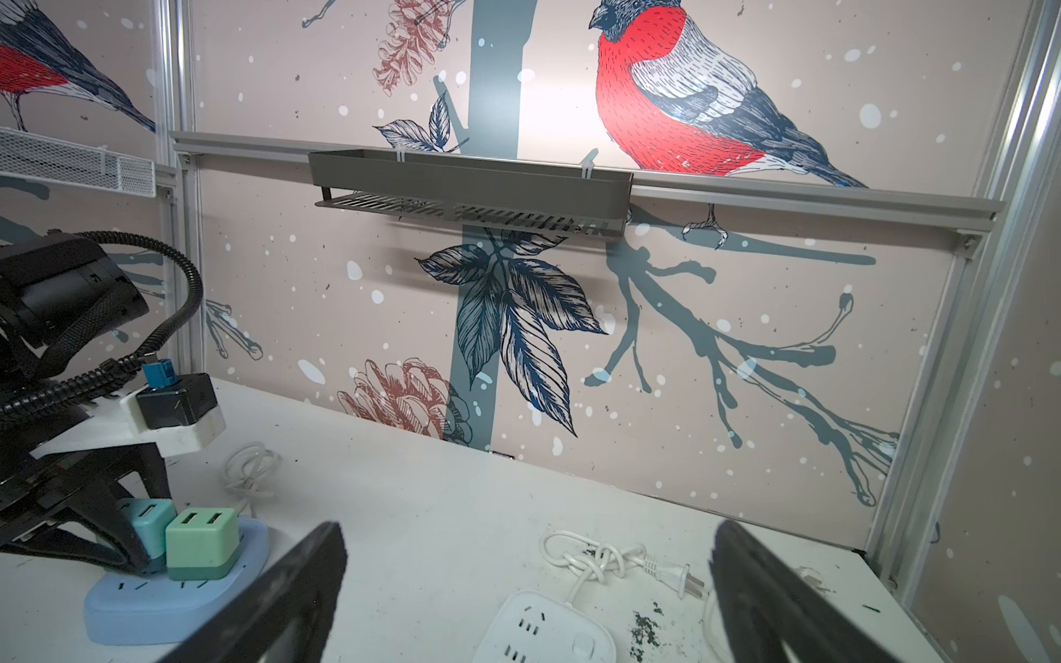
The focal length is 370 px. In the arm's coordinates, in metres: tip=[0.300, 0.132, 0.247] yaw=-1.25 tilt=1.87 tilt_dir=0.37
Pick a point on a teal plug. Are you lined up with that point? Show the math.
Teal plug: at (149, 514)
Spot straight below the gripper: below the picture
Error right in the picture ≈ -0.271 m
Error up in the picture ≈ 0.178 m
Picture right, in the arm's axes = (cos(yaw), sin(yaw)) = (cos(-1.25), sin(-1.25)) = (0.315, -0.949)
Picture up, in the arm's axes = (-sin(yaw), cos(yaw)) = (0.949, 0.315)
Move = error right × picture right + error up × picture up = -0.271 × (0.315, -0.949) + 0.178 × (0.949, 0.315) = (0.084, 0.313) m
Goal = tip + move = (0.300, 0.132) + (0.084, 0.313) = (0.384, 0.445) m
Length of the move = √(0.084² + 0.313²) = 0.324 m
Lined up (within 0.02 m)? 0.324 ≥ 0.02, so no
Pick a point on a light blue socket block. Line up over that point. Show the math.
Light blue socket block: at (152, 609)
Spot straight below the gripper: below the picture
Error right in the picture ≈ -0.250 m
Error up in the picture ≈ 0.158 m
Picture right, in the arm's axes = (cos(yaw), sin(yaw)) = (cos(-1.25), sin(-1.25)) = (0.315, -0.949)
Picture up, in the arm's axes = (-sin(yaw), cos(yaw)) = (0.949, 0.315)
Move = error right × picture right + error up × picture up = -0.250 × (0.315, -0.949) + 0.158 × (0.949, 0.315) = (0.071, 0.287) m
Goal = tip + move = (0.300, 0.132) + (0.071, 0.287) = (0.371, 0.419) m
Length of the move = √(0.071² + 0.287²) = 0.296 m
Lined up to begin with (within 0.02 m)? 0.296 ≥ 0.02, so no
